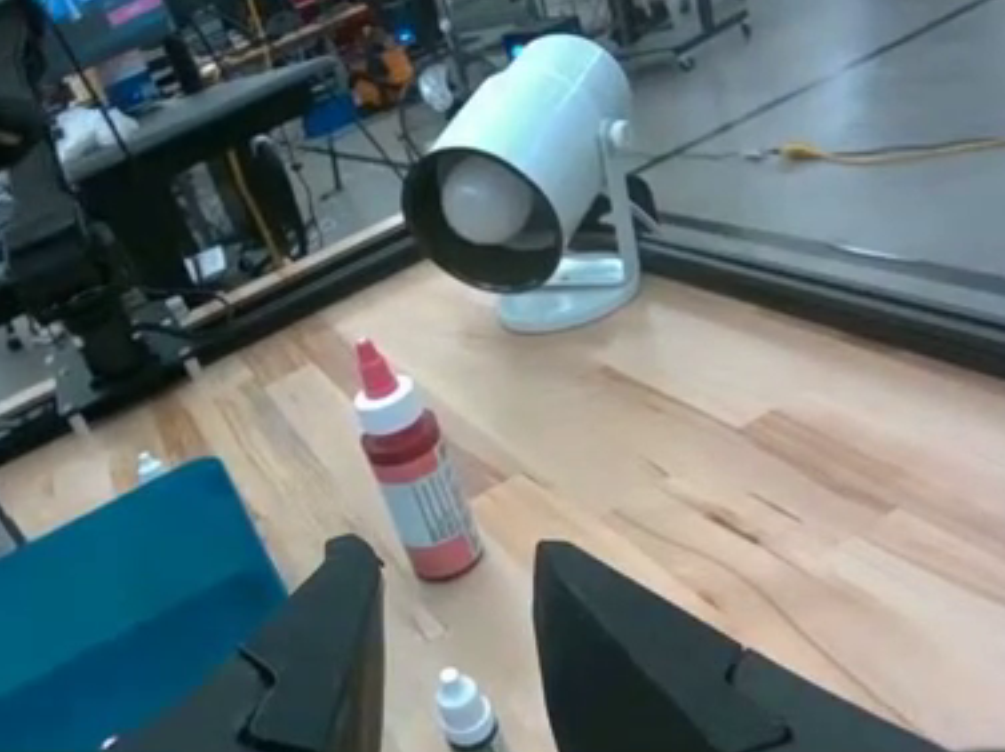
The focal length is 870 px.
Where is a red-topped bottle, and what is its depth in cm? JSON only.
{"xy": [414, 484], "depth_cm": 37.8}
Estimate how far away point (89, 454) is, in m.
0.687
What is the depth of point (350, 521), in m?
0.476
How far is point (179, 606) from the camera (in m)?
0.459
